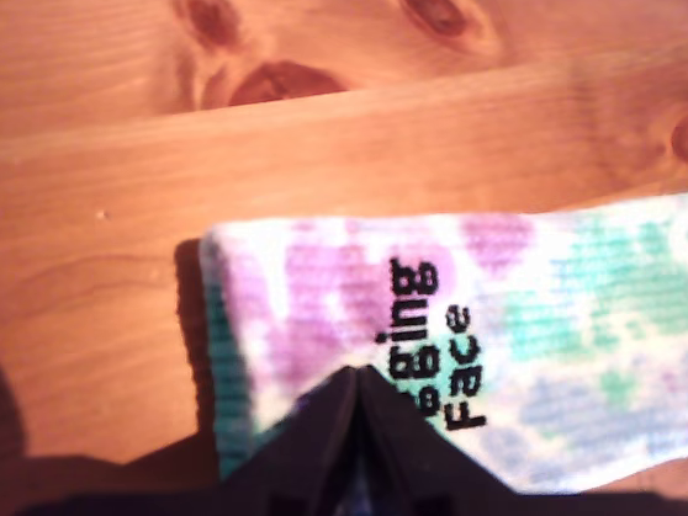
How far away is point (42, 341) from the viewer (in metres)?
0.118

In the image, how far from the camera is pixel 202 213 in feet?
0.443

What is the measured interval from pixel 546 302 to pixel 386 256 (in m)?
0.048

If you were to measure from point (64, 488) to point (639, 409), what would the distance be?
0.141 m

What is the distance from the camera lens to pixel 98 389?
0.120m

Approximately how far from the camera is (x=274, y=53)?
15.0 centimetres

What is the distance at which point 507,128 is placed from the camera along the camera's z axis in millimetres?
171

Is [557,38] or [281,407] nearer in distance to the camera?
[281,407]

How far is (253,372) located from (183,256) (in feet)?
0.110

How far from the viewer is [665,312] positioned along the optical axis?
0.163m

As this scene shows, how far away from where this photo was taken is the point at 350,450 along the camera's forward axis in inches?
4.46

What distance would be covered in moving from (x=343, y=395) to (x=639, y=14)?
18.0 centimetres

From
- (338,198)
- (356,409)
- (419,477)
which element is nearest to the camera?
(419,477)

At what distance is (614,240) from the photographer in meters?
0.165

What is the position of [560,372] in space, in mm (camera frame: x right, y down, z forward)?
(57, 30, 147)

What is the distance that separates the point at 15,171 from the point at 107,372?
49mm

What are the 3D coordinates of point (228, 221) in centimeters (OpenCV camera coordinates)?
(-2.8, -0.9, 13.7)

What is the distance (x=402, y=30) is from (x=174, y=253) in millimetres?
94

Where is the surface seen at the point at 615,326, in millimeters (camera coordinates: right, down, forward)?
(76, 19, 157)

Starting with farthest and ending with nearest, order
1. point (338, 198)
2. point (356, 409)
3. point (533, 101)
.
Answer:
point (533, 101)
point (338, 198)
point (356, 409)

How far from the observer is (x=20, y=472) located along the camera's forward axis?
11.2 centimetres

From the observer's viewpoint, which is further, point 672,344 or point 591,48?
point 591,48

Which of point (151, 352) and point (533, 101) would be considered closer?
point (151, 352)
